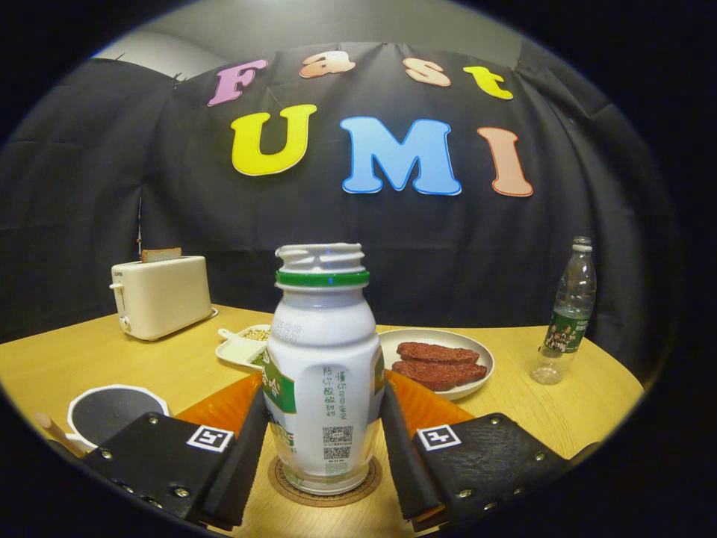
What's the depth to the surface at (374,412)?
About 10.1 cm.

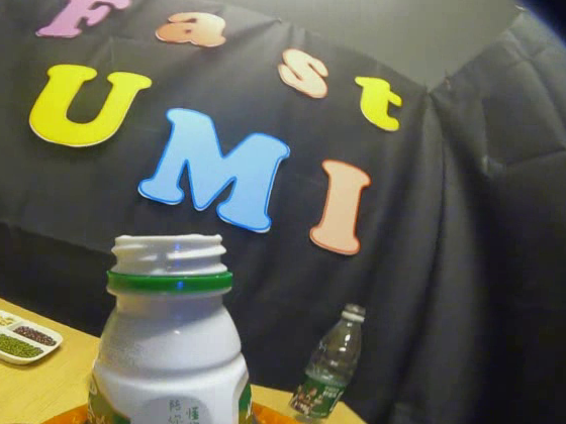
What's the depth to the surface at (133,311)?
About 8.5 cm.

